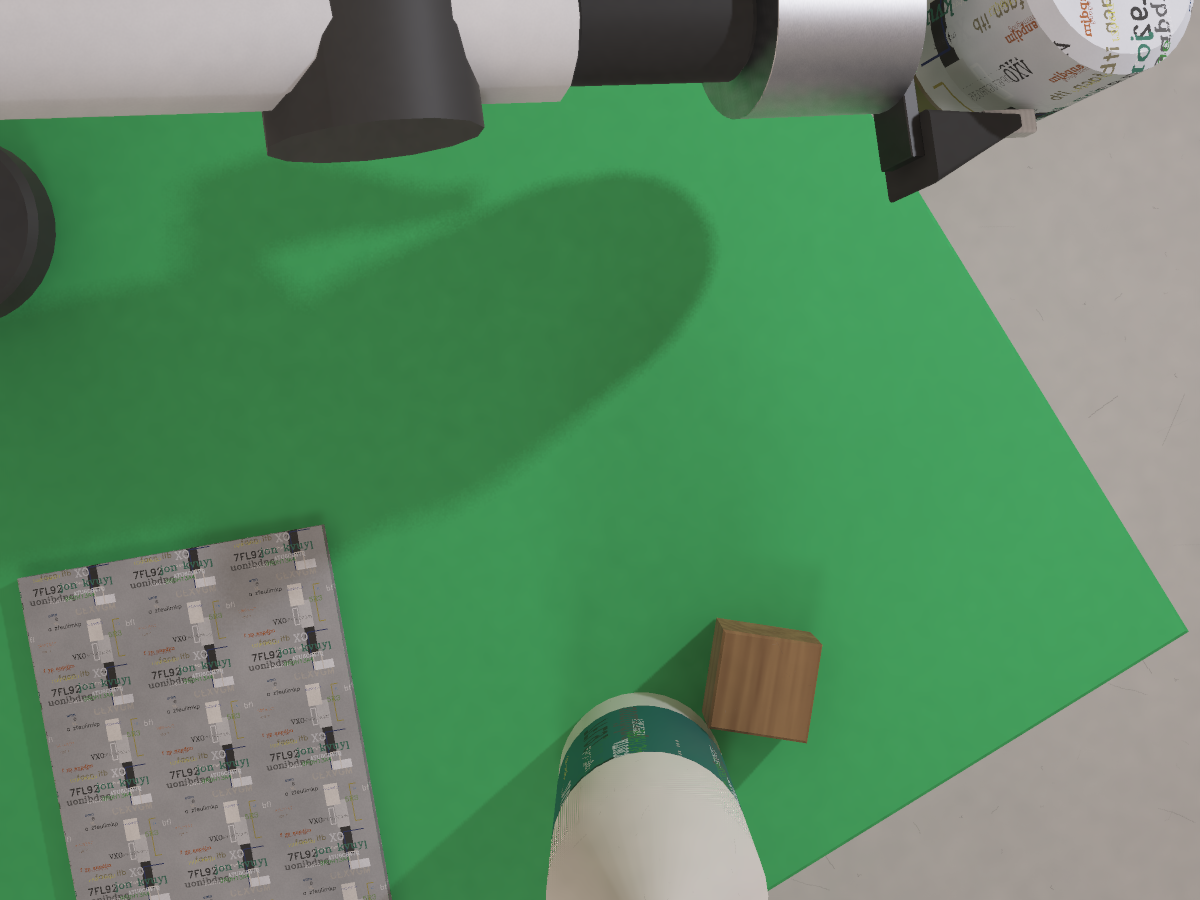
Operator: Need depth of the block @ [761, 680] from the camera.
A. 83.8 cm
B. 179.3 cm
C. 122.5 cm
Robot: A
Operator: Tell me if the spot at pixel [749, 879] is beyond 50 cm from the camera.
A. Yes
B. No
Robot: A
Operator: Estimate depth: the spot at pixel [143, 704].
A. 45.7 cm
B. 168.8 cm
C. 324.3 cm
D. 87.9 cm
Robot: D
